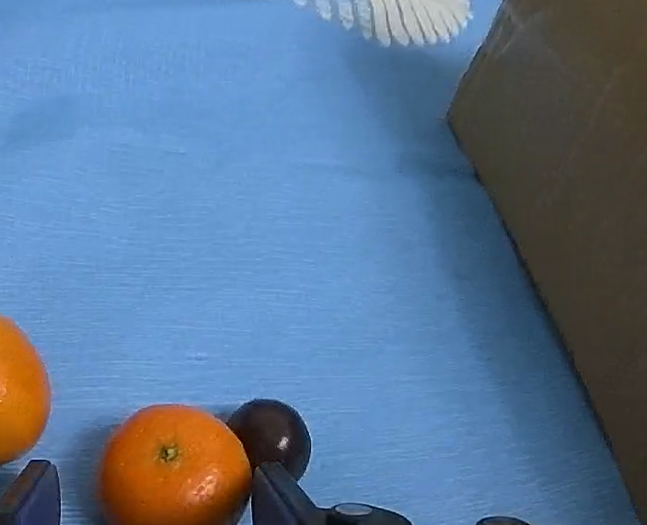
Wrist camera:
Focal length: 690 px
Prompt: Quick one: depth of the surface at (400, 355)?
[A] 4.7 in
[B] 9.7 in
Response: [B]

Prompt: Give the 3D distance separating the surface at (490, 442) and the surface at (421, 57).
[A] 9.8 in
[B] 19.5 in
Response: [A]

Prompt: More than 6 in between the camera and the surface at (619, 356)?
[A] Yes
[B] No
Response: [A]

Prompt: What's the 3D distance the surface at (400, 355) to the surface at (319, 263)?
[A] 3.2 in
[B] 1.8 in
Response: [B]

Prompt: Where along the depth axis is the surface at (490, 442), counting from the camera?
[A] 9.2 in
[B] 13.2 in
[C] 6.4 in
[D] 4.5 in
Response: [A]

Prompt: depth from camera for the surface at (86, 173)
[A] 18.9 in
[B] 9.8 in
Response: [B]

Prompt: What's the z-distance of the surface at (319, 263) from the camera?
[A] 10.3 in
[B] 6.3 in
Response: [A]

